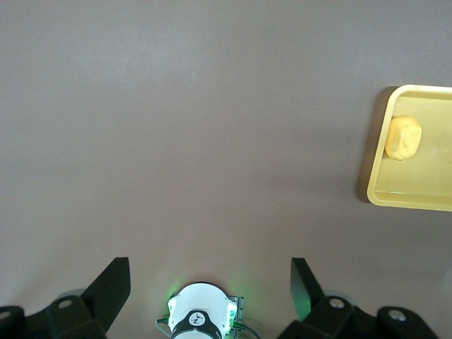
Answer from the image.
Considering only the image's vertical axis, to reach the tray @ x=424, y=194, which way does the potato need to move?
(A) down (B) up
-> A
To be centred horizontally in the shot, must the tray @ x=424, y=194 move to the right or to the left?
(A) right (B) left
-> B
